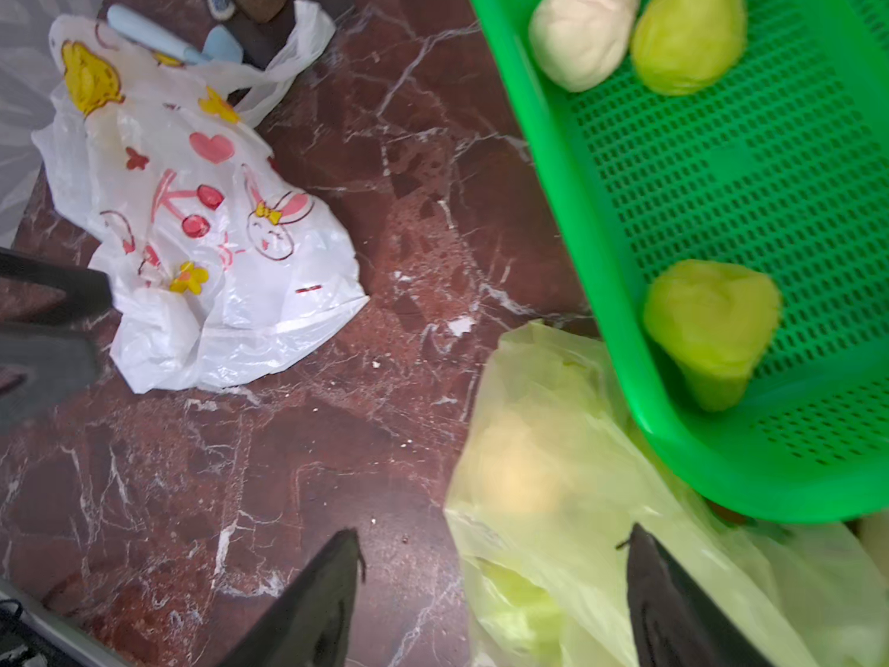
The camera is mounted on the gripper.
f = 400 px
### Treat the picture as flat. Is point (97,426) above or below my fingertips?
above

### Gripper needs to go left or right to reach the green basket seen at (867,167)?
right

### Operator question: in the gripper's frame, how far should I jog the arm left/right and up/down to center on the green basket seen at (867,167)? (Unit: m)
0.252 to the right / 0.053 up

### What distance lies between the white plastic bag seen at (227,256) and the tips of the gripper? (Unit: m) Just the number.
0.349

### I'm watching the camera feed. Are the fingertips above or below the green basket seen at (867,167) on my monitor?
below

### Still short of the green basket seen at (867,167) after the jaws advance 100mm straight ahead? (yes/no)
yes

